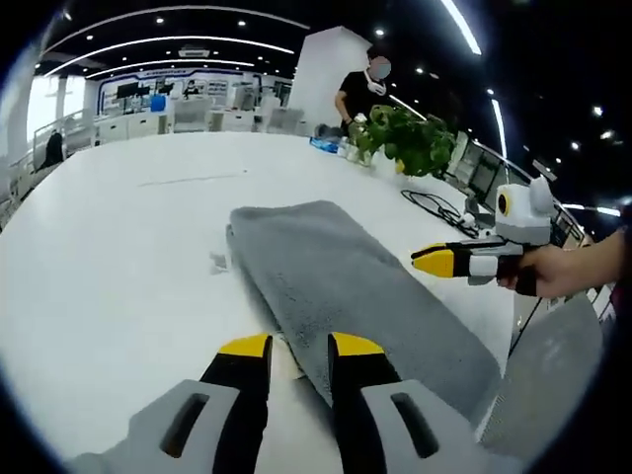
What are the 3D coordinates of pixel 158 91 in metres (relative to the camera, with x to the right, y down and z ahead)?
(-3.780, -3.735, 3.184)

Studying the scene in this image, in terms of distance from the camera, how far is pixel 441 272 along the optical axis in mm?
187

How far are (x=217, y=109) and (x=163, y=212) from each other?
278.8 cm

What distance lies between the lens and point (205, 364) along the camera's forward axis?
121 millimetres

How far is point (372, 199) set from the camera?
1.570ft

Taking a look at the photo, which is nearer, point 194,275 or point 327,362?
point 327,362

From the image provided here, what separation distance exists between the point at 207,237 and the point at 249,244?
0.208 feet

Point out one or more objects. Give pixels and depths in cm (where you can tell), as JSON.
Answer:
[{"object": "leafy potted plant", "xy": [407, 137], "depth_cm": 56.9}, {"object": "black cable", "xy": [434, 205]}]

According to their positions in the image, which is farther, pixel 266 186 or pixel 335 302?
pixel 266 186

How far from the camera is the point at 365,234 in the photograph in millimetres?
282

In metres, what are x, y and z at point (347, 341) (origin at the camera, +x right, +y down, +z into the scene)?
(0.020, 0.053, 0.098)

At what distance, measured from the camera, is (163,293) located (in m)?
0.156

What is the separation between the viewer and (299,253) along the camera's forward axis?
221mm

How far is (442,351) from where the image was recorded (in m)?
0.152

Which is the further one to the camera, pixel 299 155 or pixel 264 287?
pixel 299 155

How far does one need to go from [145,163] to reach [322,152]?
2.173 feet

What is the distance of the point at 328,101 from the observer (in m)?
2.644

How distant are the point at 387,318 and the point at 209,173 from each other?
418 mm
